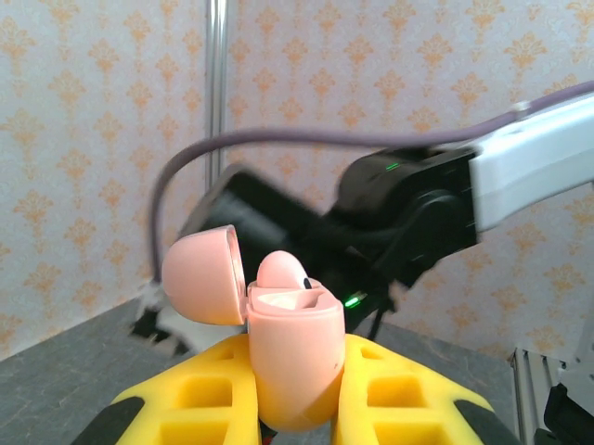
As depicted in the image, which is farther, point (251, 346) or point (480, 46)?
point (480, 46)

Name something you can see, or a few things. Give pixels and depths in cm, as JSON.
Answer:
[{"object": "seated pink earbud", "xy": [278, 269], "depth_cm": 8.6}, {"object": "pink charging case", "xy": [295, 357], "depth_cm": 6.7}]

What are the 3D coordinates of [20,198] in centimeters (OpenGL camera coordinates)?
(-42.3, 3.8, -56.4)

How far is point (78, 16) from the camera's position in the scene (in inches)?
22.96

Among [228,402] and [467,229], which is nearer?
[228,402]

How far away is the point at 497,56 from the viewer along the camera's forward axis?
0.614 meters

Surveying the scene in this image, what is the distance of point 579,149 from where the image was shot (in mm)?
226

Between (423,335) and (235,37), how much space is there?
76.2cm

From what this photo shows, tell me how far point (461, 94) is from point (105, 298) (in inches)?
31.01

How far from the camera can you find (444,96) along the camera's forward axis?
26.12 inches

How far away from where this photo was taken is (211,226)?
182 millimetres

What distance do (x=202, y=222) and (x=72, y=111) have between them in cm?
56.3

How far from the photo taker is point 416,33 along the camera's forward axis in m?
0.663

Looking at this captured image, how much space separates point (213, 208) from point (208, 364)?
121 mm

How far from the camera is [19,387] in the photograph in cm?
50.5

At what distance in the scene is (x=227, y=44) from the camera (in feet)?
2.763

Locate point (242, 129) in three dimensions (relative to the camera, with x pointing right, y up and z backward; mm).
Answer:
(-119, 226, -876)
